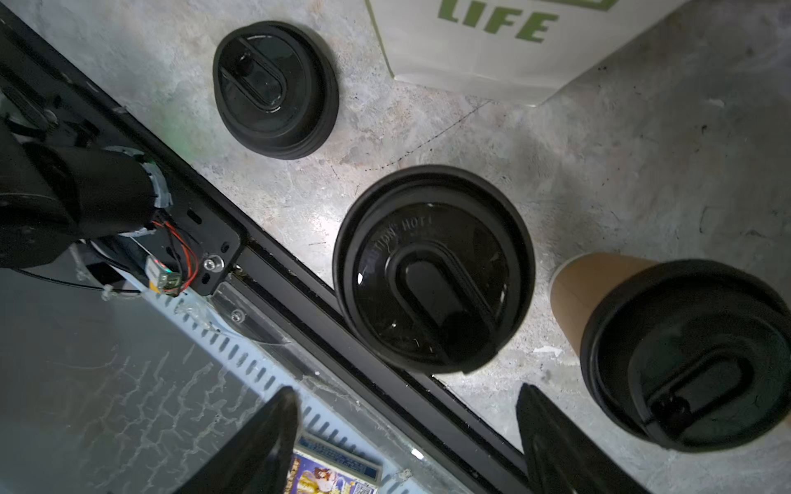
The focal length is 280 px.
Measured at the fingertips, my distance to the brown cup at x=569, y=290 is 14.0 cm.
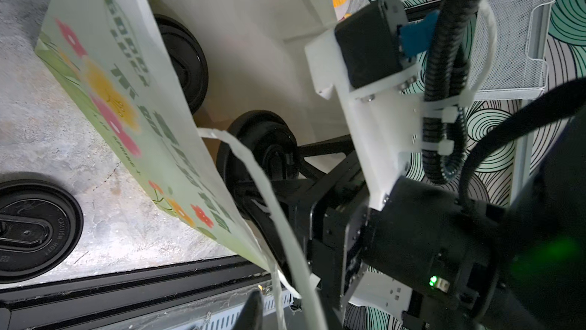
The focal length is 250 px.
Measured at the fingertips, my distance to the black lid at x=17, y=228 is 28.2 cm.
